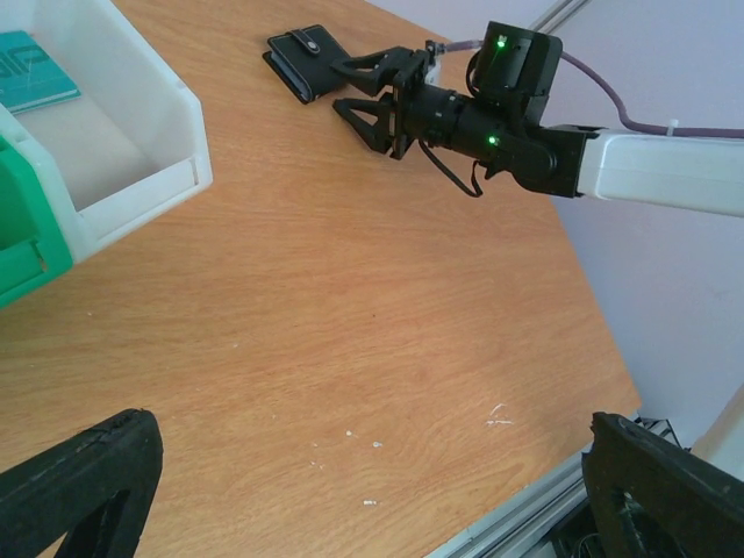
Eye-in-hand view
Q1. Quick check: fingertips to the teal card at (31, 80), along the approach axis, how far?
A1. about 10.7 inches

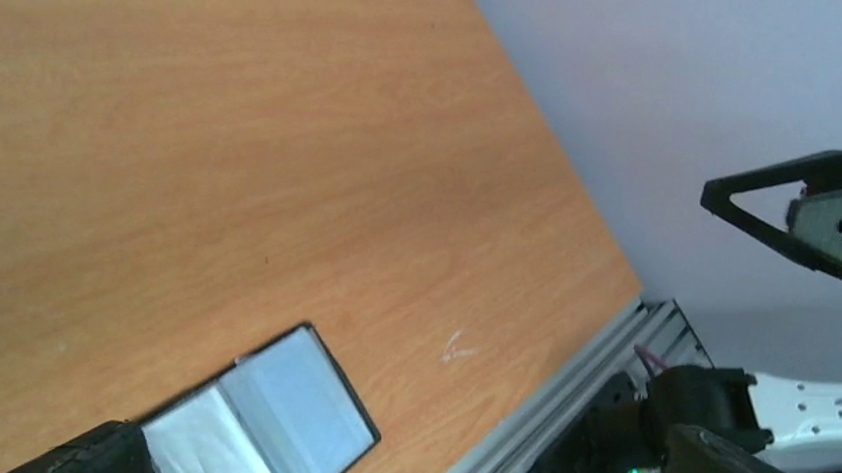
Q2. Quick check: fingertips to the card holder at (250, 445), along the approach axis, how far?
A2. about 7.2 inches

